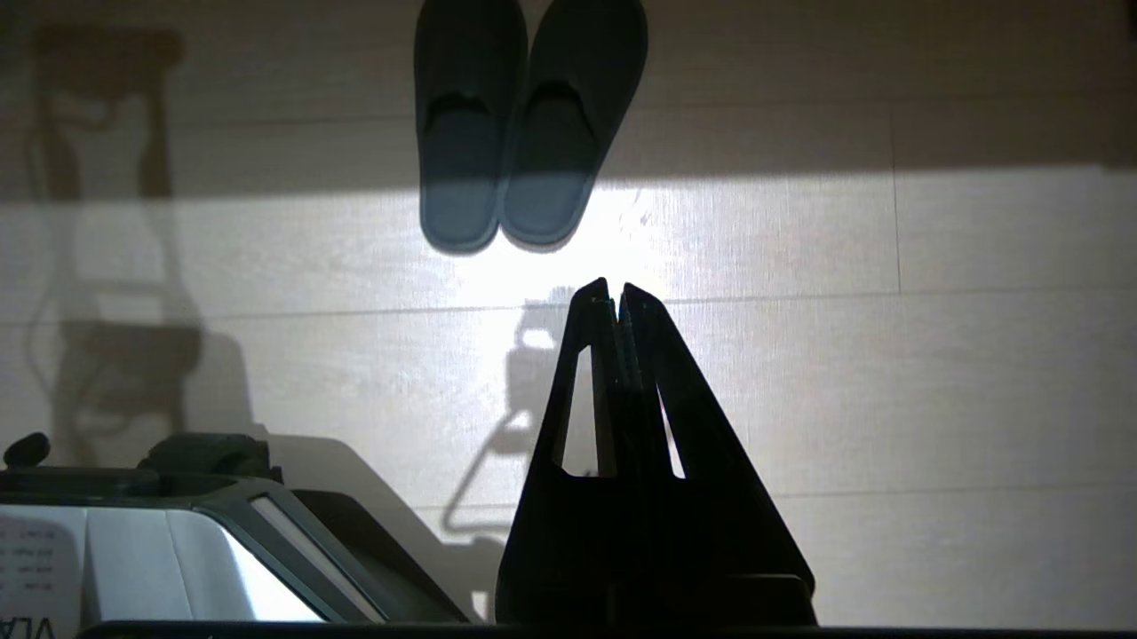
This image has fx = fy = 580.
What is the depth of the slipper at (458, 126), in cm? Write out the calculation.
Real size: about 9.0 cm
Endpoints: (417, 126), (507, 126)
Size in pixels = 507 - 417 = 90 px
Depth = focal length * real size / size in pixels = 580 * 9.0 / 90 = 58.0 cm
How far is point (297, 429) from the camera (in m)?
0.568
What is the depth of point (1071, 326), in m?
0.565
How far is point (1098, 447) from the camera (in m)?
0.562
